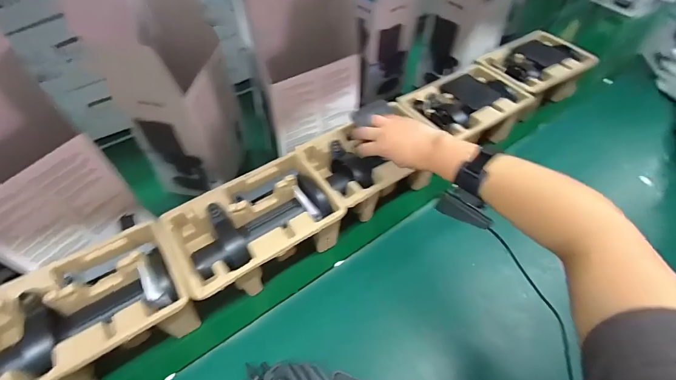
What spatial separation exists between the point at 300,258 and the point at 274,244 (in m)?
0.114

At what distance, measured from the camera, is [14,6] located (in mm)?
532

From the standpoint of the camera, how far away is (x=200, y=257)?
0.481m

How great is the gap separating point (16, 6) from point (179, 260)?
485 mm

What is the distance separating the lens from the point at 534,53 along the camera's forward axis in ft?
2.541

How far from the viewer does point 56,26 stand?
1.901 feet

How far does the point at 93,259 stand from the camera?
0.448 meters

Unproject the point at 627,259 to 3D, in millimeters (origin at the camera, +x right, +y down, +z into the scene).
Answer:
(253, 61, 300)

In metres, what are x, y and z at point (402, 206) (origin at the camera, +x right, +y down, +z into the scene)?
(0.133, 0.034, 0.708)

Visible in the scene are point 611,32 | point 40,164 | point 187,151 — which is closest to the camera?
point 40,164

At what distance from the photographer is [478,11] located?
0.668m

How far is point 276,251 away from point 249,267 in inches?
1.56

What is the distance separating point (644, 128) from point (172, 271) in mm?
1030

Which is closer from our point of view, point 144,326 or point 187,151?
point 144,326

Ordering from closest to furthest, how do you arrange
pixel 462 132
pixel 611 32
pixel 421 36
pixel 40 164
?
pixel 40 164 < pixel 462 132 < pixel 421 36 < pixel 611 32

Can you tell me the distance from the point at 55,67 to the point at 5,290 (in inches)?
15.83

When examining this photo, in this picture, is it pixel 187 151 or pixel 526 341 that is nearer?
pixel 526 341

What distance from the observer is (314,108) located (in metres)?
0.551

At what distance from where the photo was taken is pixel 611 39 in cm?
114.3

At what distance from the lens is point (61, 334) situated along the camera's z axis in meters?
0.400

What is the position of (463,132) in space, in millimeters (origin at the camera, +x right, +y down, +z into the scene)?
(219, -100, 598)

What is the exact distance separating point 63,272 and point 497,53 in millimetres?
885
